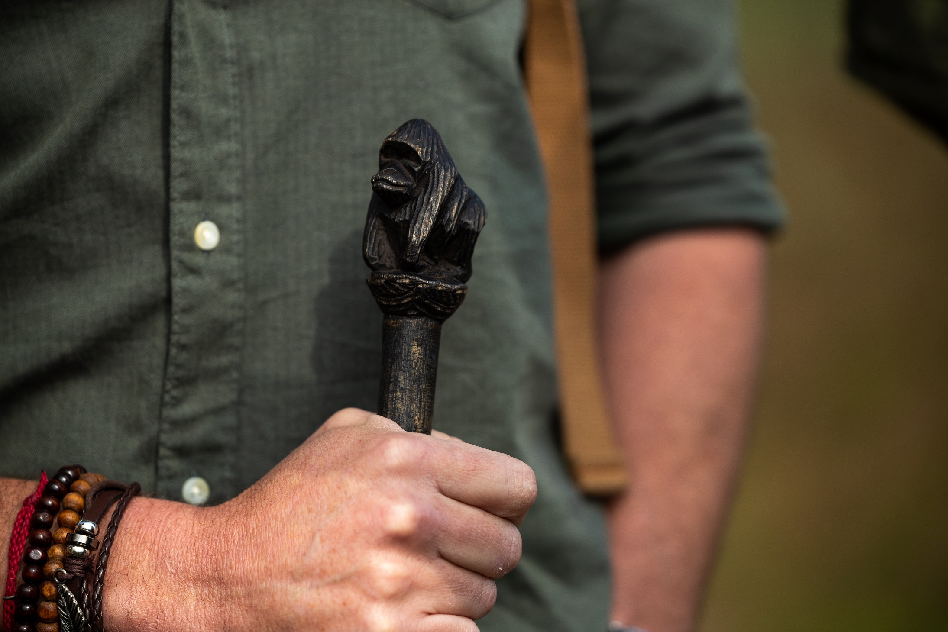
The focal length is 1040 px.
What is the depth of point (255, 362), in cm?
43.8
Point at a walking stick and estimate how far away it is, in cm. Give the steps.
Position in the image: (416, 263)
Endpoints: (410, 431), (425, 121)
Span in the image = √((425 - 410)² + (431 - 121)²) = 310 px
Physical span ≈ 11.3 cm
Distance = focal length · physical span / span in the image = 1040 · 11.3 / 310 = 37.9 cm
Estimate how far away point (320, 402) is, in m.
0.444
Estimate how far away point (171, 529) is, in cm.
37.1
